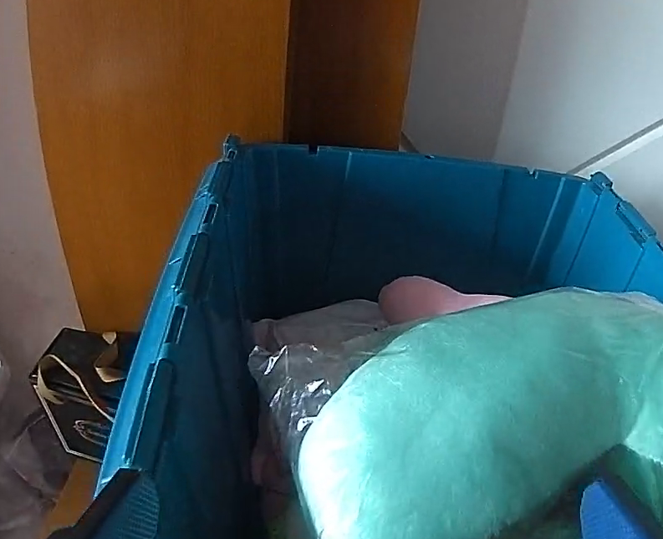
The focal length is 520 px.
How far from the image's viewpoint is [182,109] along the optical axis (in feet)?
1.640

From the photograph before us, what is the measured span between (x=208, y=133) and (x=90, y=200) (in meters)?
0.185

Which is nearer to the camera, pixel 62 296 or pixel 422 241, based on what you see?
pixel 422 241

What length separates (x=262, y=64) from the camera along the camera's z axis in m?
0.466

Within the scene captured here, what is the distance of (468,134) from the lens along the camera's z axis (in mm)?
633

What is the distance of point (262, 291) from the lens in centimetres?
55.1

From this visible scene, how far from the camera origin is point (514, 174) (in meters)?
0.514

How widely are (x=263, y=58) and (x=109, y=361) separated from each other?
17.23 inches

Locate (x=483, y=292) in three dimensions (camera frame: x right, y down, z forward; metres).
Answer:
(0.181, 0.026, 0.593)

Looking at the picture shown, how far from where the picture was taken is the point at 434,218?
53.7 cm

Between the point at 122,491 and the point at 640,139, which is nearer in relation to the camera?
the point at 122,491

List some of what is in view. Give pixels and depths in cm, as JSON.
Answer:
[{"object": "dark box", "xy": [72, 398], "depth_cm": 60.5}, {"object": "blue crate", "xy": [408, 213], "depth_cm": 53.2}]

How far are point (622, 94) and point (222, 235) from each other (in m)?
0.533

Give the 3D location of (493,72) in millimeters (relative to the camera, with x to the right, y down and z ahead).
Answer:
(195, -248, 580)

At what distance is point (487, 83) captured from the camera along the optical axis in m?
0.590

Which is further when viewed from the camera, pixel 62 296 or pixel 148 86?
pixel 62 296

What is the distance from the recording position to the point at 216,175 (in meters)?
0.406

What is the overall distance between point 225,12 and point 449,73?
0.287 metres
